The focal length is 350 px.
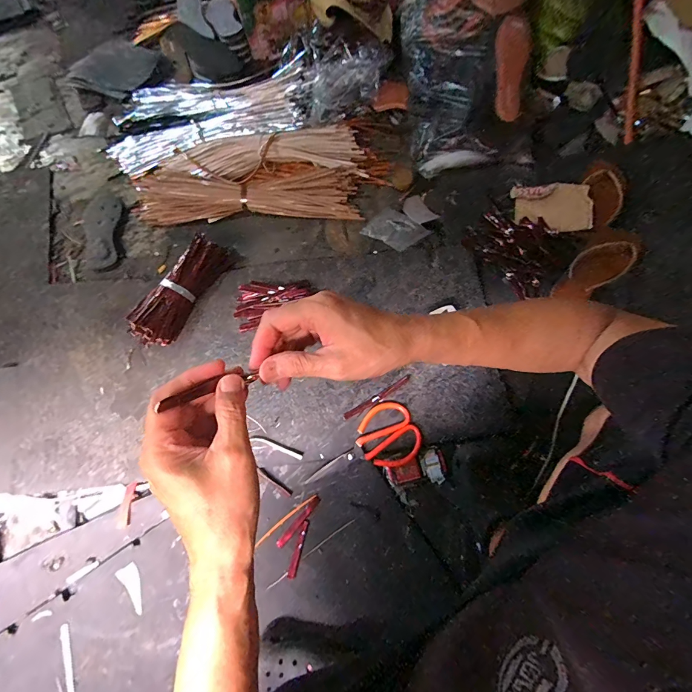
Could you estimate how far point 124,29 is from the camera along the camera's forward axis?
1169mm

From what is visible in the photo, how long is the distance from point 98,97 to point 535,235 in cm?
132.8

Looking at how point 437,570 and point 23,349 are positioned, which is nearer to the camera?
point 437,570

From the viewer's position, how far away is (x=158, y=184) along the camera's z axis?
83.4cm

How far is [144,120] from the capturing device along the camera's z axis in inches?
38.90

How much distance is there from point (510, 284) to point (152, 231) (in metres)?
0.874

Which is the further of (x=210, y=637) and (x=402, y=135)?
(x=402, y=135)

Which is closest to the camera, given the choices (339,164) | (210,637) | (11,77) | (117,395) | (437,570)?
(210,637)

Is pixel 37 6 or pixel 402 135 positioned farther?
pixel 37 6

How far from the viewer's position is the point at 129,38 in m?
1.135

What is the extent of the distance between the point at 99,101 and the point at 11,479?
1.088 metres

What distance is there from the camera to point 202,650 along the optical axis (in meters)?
0.213

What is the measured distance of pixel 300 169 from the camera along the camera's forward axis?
34.60 inches

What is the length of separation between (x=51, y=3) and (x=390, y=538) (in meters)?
1.988

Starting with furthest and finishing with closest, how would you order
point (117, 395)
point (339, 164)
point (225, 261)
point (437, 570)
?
point (339, 164)
point (225, 261)
point (117, 395)
point (437, 570)

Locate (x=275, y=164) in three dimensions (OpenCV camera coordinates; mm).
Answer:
(-176, -451, 863)

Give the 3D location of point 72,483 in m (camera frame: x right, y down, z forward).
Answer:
(-0.504, 0.253, 0.640)

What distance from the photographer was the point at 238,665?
0.216 m

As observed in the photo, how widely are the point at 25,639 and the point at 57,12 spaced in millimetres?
1824

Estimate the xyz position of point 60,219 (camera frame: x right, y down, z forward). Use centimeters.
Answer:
(-75.1, -33.4, 91.2)

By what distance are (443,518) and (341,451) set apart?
0.218 metres

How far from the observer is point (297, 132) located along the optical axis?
2.763 feet

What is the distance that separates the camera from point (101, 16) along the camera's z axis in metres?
1.201
